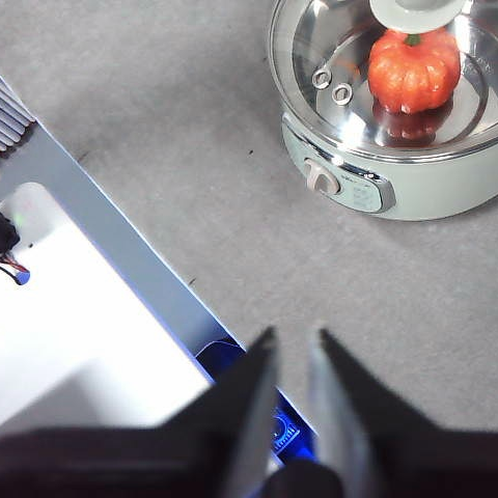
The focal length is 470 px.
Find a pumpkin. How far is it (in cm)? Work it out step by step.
Position in the image: (413, 67)
Edge pixels: (368, 73), (459, 69)
Size in pixels = sqrt((459 - 368)^2 + (73 - 69)^2) = 91 px
True size: about 7.8 cm
Distance = focal length * true size / size in pixels = 470 * 7.8 / 91 = 40.3 cm
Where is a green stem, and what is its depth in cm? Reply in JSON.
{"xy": [415, 42], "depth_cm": 40.0}
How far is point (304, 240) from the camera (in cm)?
48.4
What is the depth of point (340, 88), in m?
0.464
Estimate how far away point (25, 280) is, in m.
0.541
